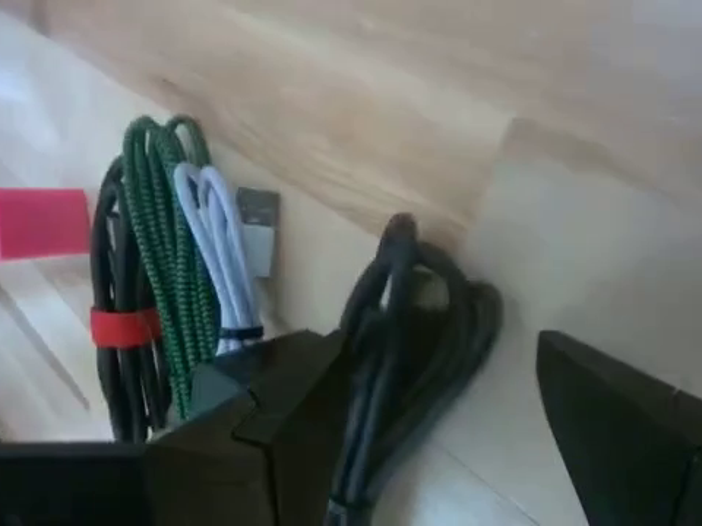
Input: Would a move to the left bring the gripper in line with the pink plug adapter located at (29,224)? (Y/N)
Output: Y
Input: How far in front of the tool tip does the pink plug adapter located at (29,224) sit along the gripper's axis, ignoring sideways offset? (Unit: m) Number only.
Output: 0.115
